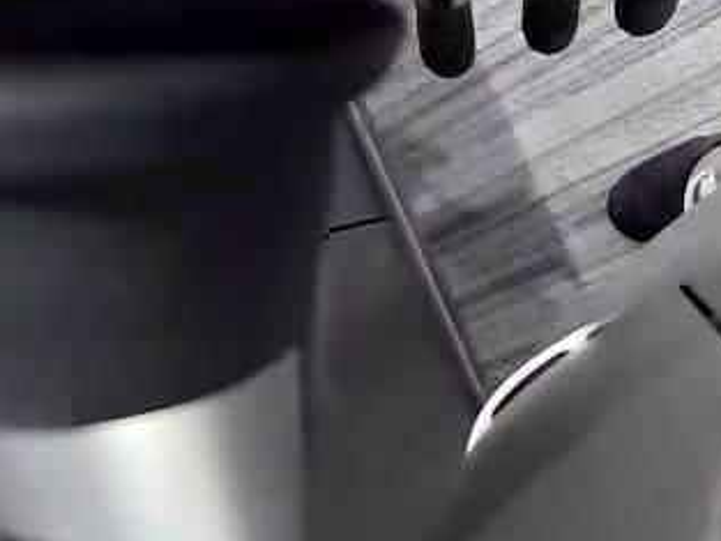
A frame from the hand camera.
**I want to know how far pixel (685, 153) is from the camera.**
0.519 metres

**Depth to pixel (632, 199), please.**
0.550 metres

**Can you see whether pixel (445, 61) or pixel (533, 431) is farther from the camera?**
Pixel (445, 61)

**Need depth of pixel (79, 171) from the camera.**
0.048 metres

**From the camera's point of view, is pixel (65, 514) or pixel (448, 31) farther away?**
Pixel (448, 31)

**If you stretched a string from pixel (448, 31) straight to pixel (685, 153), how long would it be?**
0.432 metres

